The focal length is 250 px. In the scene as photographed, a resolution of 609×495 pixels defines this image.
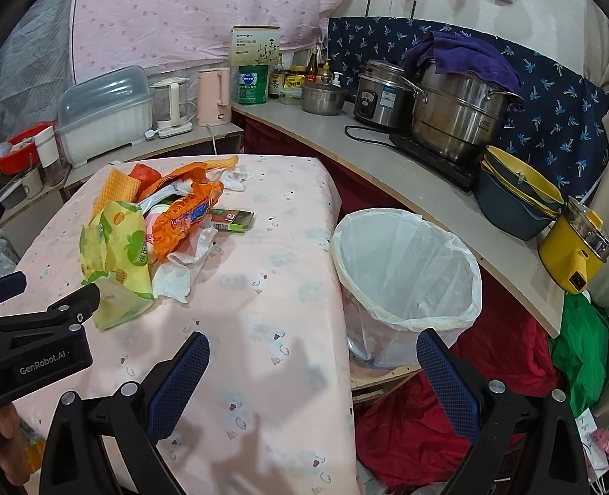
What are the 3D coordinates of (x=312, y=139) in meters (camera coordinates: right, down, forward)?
(0.021, -0.301, 0.667)

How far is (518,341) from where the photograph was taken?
1.302 feet

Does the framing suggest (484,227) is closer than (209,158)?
Yes

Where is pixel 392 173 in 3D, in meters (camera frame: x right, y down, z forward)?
(0.203, -0.174, 0.553)

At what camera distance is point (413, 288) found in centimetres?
49.3

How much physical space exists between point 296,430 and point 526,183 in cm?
55.7

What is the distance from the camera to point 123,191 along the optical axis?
350 millimetres

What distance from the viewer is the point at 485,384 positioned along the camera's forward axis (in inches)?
2.38

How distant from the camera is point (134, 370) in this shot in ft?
0.69

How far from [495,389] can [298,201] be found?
1.439 ft

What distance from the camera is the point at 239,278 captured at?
0.33m

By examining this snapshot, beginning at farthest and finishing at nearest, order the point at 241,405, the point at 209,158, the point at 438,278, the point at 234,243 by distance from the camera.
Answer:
1. the point at 209,158
2. the point at 438,278
3. the point at 234,243
4. the point at 241,405

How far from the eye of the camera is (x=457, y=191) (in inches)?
21.75

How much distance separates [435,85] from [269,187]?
506 mm

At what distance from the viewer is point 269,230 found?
402 millimetres

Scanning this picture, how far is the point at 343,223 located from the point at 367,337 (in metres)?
0.18

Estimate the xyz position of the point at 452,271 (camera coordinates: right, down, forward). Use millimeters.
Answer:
(260, 39, 395)

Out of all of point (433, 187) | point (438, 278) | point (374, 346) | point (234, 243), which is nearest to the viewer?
point (374, 346)

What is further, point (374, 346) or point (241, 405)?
point (374, 346)

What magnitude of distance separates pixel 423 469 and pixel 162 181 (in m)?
1.04

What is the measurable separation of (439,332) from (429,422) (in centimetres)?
56.9

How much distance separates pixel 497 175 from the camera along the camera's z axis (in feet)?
1.34

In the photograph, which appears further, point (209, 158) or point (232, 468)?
point (209, 158)
